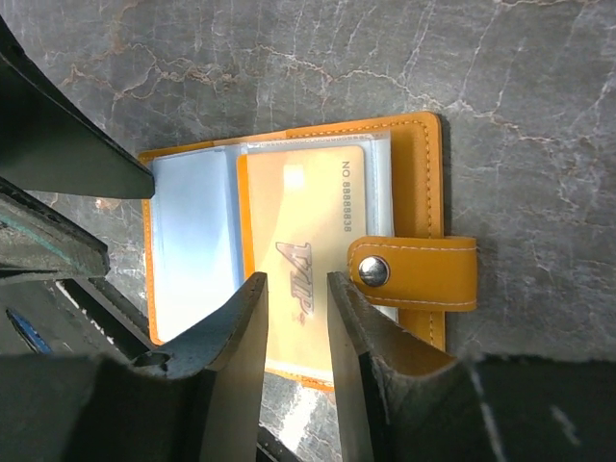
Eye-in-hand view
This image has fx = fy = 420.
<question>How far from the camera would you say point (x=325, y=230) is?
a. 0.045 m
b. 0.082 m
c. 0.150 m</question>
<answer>c. 0.150 m</answer>
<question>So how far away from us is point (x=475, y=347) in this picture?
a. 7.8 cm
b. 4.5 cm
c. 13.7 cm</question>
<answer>c. 13.7 cm</answer>
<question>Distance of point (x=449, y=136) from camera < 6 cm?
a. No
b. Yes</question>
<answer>a. No</answer>
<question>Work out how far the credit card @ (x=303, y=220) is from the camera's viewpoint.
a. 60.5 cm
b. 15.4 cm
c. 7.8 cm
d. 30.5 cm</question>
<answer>b. 15.4 cm</answer>
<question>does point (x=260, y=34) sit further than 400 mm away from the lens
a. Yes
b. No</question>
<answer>b. No</answer>
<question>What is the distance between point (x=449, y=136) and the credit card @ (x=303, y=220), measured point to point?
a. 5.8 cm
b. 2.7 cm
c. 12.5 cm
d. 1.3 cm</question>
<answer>a. 5.8 cm</answer>
